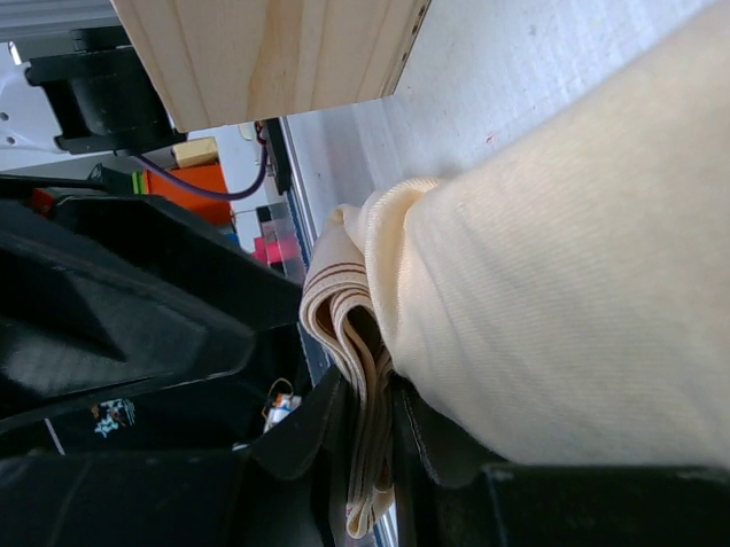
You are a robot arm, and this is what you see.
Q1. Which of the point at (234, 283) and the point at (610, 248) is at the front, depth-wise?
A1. the point at (610, 248)

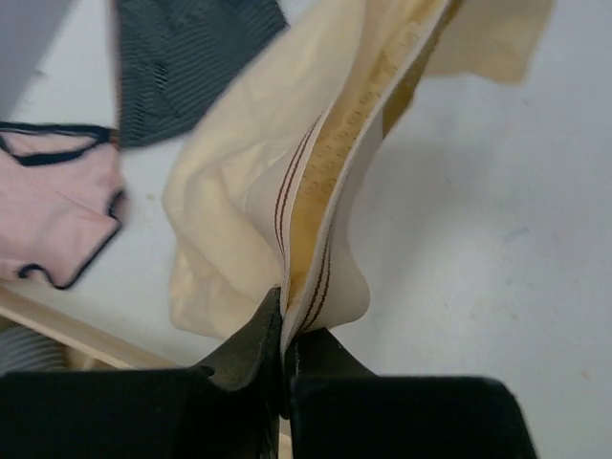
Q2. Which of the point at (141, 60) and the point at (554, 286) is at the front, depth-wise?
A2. the point at (554, 286)

